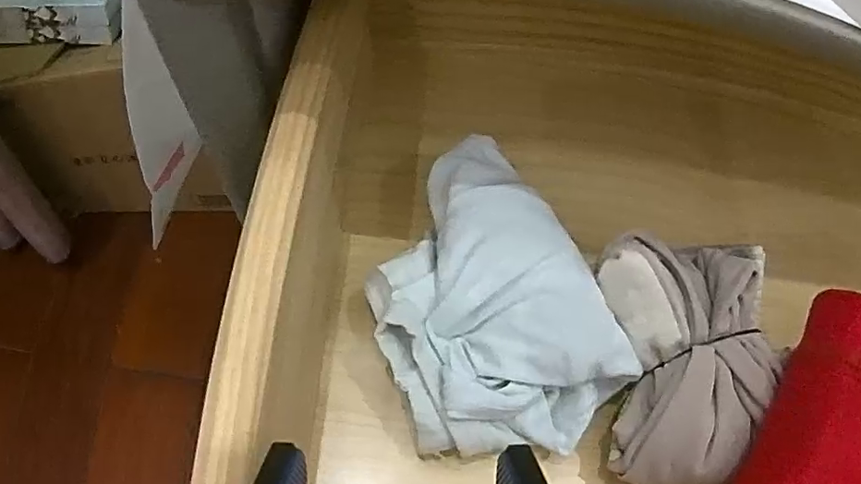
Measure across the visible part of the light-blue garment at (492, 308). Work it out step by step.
Real size ≈ 7.4 cm
Edges: (390, 366), (583, 258)
Size in pixels = √((583 - 390)² + (366 - 258)²) = 221 px
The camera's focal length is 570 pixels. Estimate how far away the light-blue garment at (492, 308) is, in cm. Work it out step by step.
Depth = focal length · real size / size in pixels = 570 · 7.4 / 221 = 19.1 cm
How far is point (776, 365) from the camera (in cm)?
16.6
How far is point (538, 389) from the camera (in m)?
0.18
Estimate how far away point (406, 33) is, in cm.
26.5
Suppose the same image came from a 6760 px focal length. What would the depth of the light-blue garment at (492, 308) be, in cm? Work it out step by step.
Depth = focal length · real size / size in pixels = 6760 · 7.4 / 221 = 226.4 cm
